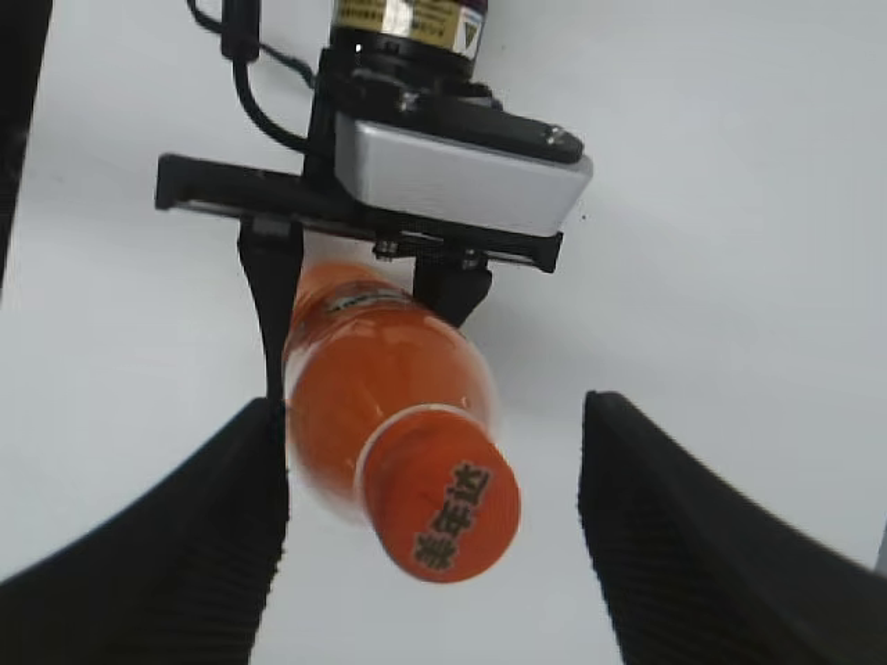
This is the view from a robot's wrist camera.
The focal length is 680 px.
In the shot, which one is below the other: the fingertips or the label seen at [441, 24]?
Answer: the fingertips
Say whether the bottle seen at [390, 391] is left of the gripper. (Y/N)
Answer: Y
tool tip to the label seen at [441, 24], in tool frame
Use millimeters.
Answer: 4 right, 65 up and 152 forward
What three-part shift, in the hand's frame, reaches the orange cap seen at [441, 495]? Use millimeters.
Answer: 0 right, 15 down and 6 forward
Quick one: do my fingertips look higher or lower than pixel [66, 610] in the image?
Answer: higher
